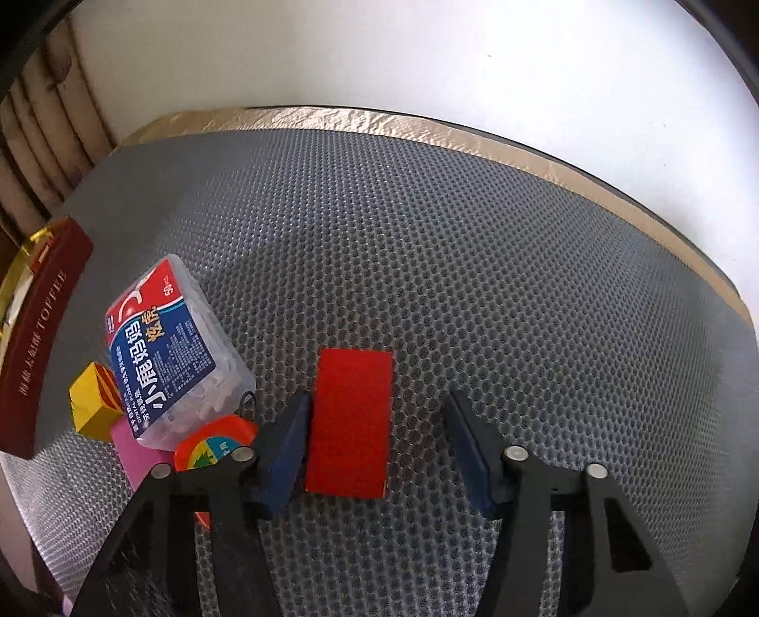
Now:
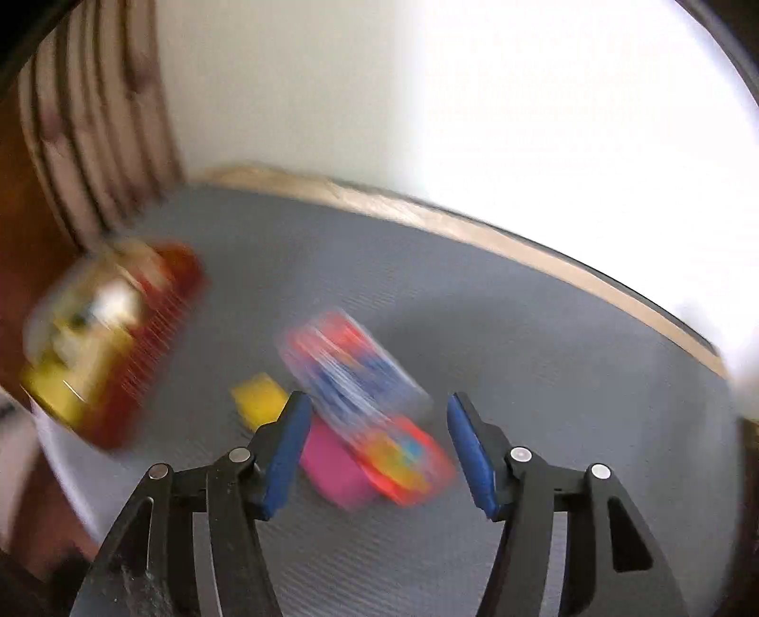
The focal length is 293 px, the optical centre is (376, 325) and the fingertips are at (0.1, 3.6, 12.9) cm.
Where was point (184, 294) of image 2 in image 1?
[70, 269]
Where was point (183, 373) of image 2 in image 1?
[63, 359]
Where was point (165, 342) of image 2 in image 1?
[55, 326]
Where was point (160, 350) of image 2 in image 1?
[49, 337]
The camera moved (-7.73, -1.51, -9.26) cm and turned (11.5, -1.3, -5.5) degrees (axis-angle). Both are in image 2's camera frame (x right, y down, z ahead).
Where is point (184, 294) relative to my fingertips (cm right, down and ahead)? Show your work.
In image 1: (70, 269)
Lens distortion: too large to triangulate
Estimated depth: about 25.6 cm
Right of the camera: about -20.0 cm
Down from the camera: about -3.3 cm
Offset = (right, down, depth) - fingertips = (-20.0, -3.3, 25.6) - (0.1, 3.6, 12.9) = (-20.1, -6.9, 12.7) cm
Would the fingertips close on that exact spot? no
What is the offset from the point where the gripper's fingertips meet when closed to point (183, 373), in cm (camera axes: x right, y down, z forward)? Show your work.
In image 1: (63, 359)
Lens distortion: too large to triangulate
Estimated depth: about 22.1 cm
Right of the camera: about -17.5 cm
Down from the camera: about 4.3 cm
Offset = (right, down, depth) - fingertips = (-17.5, 4.3, 22.1) - (0.1, 3.6, 12.9) = (-17.6, 0.7, 9.2) cm
Would the fingertips close on that exact spot? no
